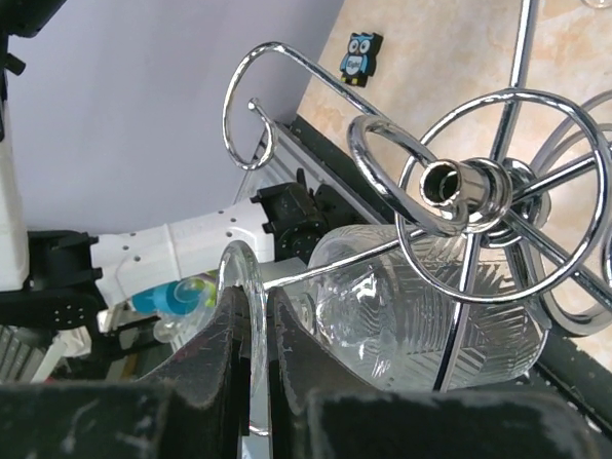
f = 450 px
the spot at (163, 441) range from camera: 3.0 centimetres
measured depth of the spot at (256, 139): 81.4 centimetres
the spot at (56, 254) distance to camera: 39.4 centimetres
the spot at (2, 39) camera range: 26.1 centimetres
distant one of the spot at (175, 123), the spot at (388, 109): The spot at (175, 123)
the spot at (193, 141) range from camera: 74.8 centimetres
